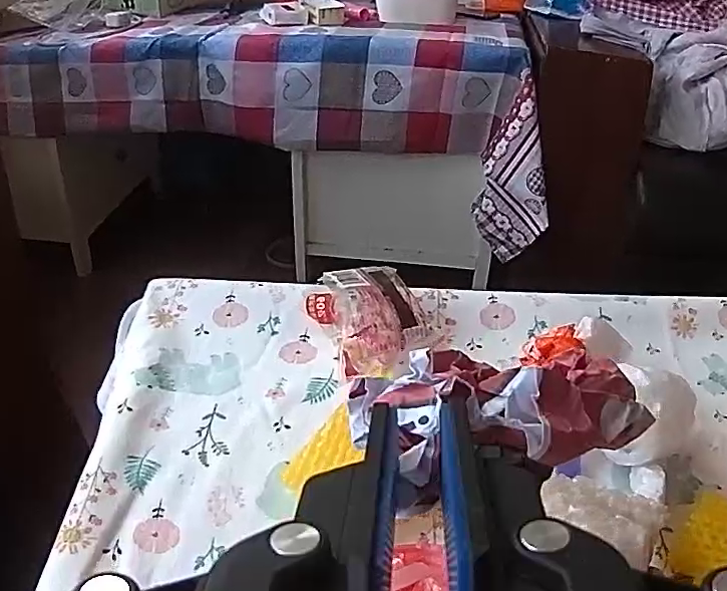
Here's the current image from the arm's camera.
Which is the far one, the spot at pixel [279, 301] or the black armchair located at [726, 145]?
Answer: black armchair located at [726, 145]
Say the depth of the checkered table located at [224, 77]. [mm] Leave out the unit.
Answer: 994
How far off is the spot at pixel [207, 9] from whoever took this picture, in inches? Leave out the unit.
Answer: 46.9
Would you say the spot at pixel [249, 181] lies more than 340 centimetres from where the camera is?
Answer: No
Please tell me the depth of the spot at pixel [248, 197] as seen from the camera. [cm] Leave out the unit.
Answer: 162.7
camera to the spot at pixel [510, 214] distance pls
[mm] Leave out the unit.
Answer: 1015
